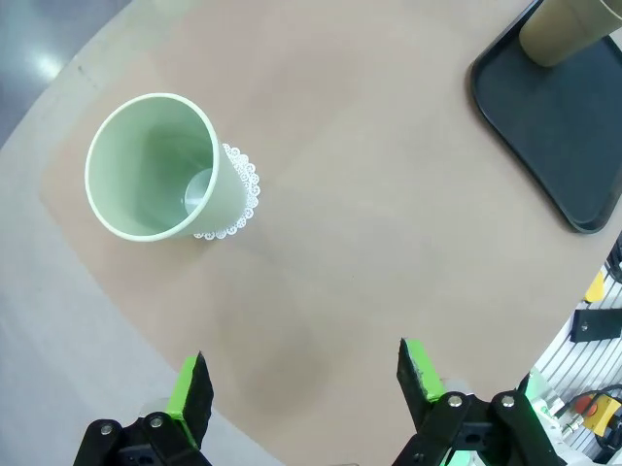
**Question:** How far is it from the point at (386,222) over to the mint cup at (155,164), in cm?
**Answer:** 22.1 centimeters

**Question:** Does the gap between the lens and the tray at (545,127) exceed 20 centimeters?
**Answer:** yes

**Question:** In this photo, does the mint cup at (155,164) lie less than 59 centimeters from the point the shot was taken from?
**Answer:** yes

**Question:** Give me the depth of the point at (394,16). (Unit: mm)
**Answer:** 348 millimeters

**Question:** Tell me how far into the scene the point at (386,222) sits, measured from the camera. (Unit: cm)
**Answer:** 34.4 centimeters

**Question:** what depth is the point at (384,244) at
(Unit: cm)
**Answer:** 34.4 centimeters

